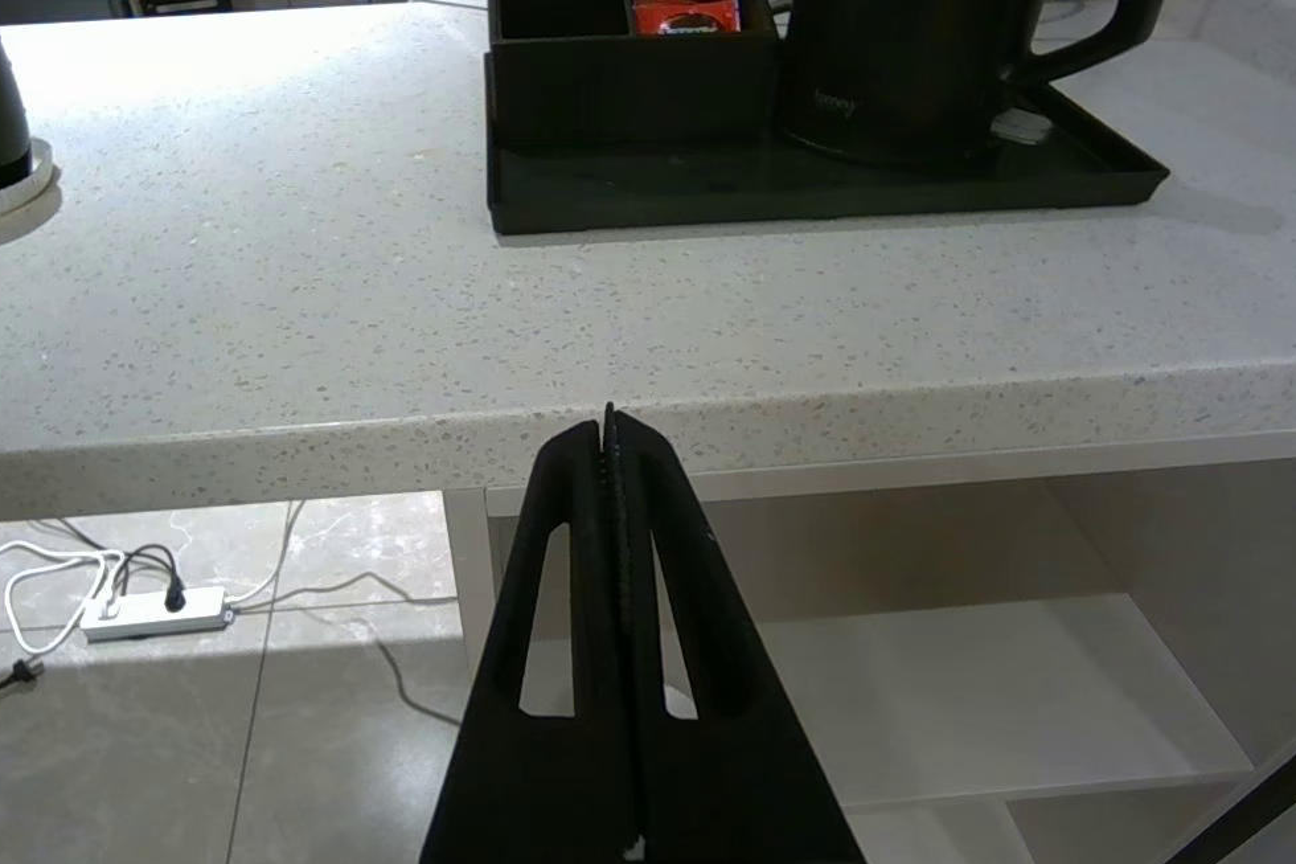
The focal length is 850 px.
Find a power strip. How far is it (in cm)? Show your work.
Pixel: (127, 619)
Edge pixels: (79, 622), (226, 606)
Size in pixels = √((226 - 79)² + (622 - 606)²) = 148 px
Physical size ≈ 22.2 cm
Depth = focal length × physical size / size in pixels = 850 × 22.2 / 148 = 127.5 cm
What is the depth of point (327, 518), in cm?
140.0
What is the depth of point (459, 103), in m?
0.52
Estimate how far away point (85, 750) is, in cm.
114.7
